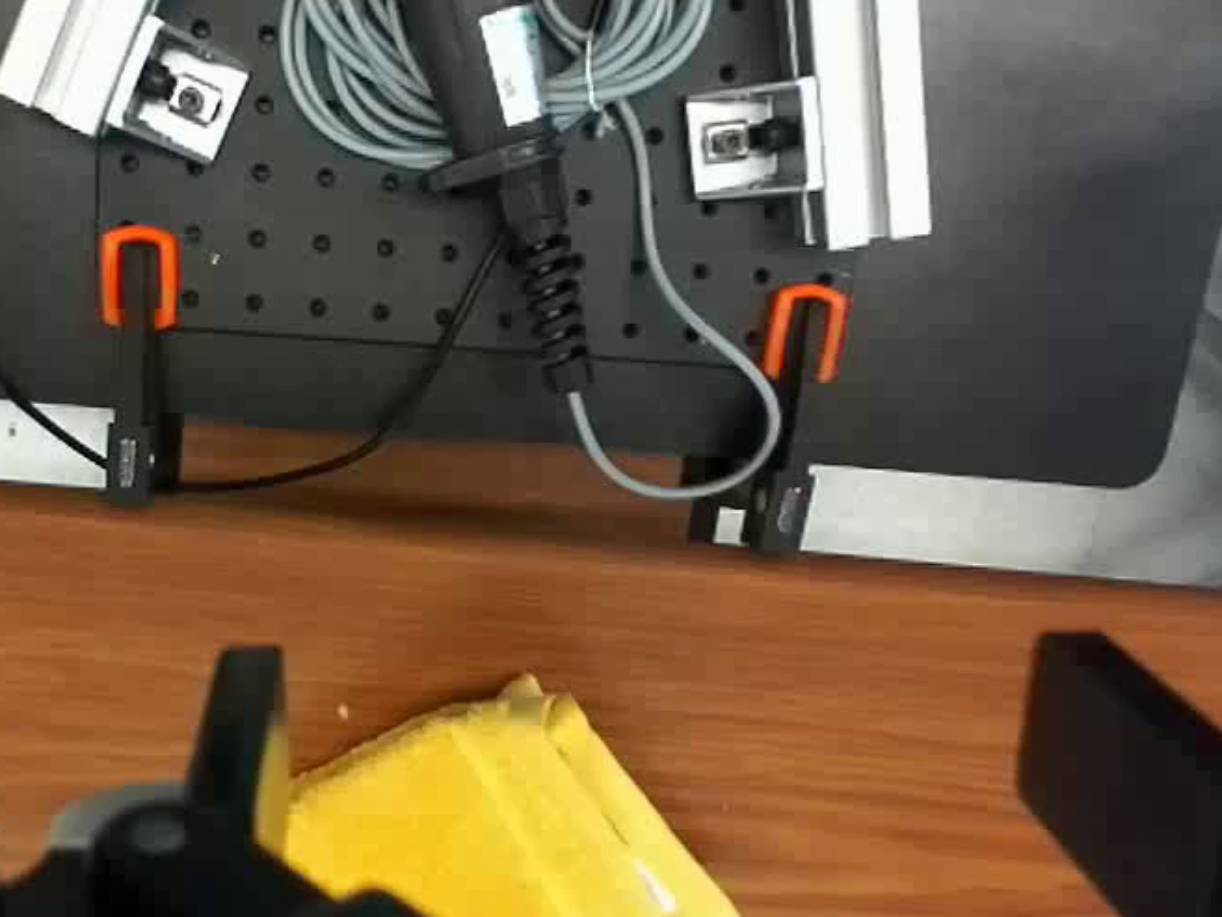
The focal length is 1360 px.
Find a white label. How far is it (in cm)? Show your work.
Pixel: (508, 26)
Endpoints: (504, 10), (531, 119)
Apparent size = sqrt((531 - 504)^2 + (119 - 10)^2) = 112 px
Real size ≈ 3.7 cm
Distance = focal length * real size / apparent size = 1360 * 3.7 / 112 = 44.9 cm
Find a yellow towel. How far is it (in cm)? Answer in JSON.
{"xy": [484, 817], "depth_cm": 54.0}
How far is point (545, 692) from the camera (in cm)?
56.3
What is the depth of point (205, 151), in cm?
51.6
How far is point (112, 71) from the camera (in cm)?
49.6
